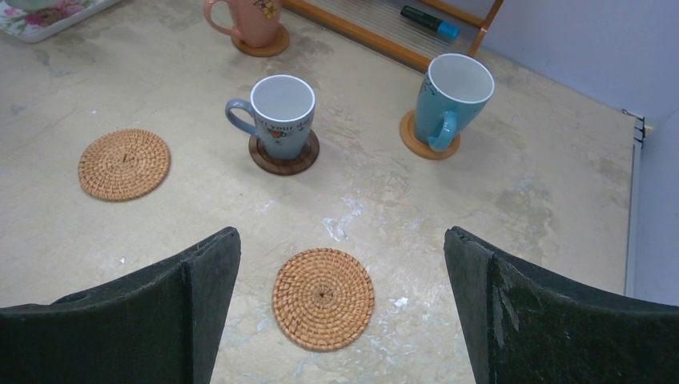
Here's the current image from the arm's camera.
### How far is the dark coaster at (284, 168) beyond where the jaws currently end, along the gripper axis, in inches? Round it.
8 in

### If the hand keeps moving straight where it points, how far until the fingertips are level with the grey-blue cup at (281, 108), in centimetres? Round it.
25 cm

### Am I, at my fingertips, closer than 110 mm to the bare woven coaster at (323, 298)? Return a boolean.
false

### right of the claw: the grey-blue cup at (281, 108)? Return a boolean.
false

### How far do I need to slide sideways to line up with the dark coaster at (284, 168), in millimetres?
74 mm left

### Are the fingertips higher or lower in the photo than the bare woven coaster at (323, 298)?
higher

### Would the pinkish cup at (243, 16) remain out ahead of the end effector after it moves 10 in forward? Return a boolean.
true

